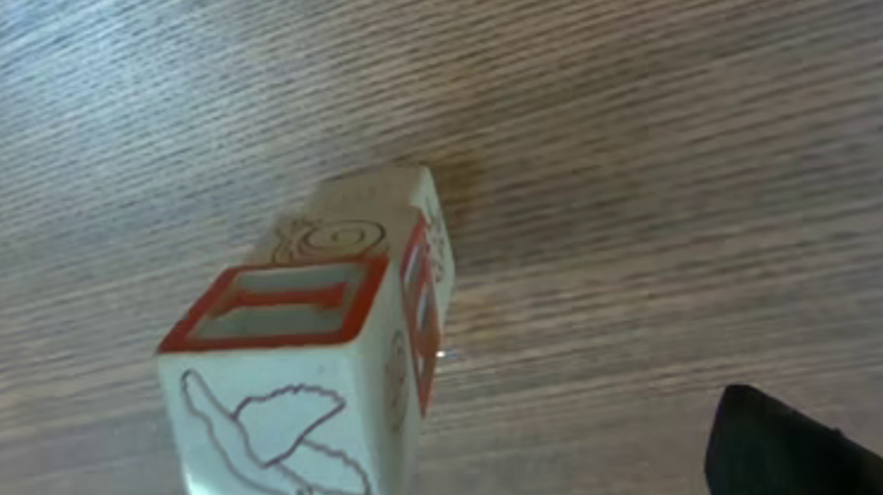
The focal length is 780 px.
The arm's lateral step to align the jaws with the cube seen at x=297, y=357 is 0.5 centimetres to the left.
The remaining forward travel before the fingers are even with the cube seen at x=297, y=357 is 1.1 centimetres.
